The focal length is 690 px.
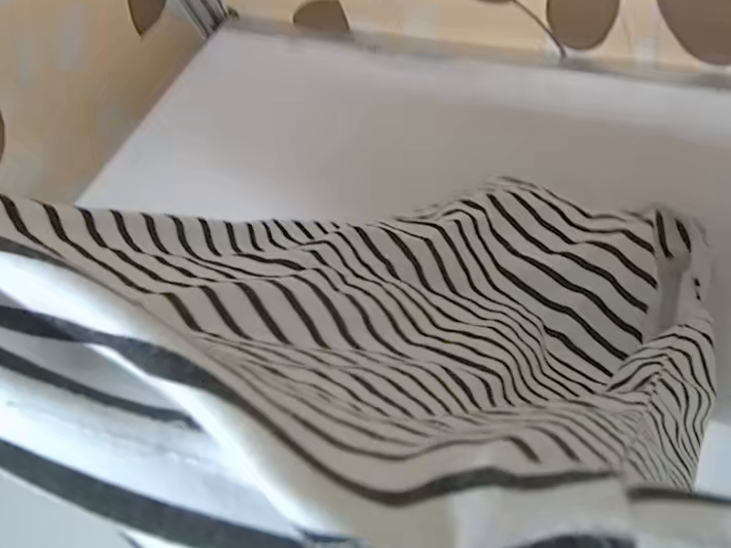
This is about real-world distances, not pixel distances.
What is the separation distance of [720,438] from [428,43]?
48.0 centimetres

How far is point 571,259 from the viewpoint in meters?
0.46

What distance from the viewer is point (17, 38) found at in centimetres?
79.3

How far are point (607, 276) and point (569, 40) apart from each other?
0.29m

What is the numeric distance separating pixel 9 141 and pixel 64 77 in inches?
3.70

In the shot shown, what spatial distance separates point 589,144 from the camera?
1.838ft

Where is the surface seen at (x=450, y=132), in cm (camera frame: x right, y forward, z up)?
(8.4, 63.4, 12.6)

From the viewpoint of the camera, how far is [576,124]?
1.895 ft

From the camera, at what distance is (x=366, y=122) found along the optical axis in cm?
68.9

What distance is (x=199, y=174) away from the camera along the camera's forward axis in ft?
2.47

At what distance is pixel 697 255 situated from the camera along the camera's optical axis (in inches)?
17.93

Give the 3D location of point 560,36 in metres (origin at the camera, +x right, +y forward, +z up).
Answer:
(0.191, 0.633, 0.215)

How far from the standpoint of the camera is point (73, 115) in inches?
34.06

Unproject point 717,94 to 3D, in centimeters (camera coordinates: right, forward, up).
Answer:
(29.1, 53.3, 13.9)

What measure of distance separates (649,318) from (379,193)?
0.28 metres

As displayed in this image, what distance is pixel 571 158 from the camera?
22.10 inches
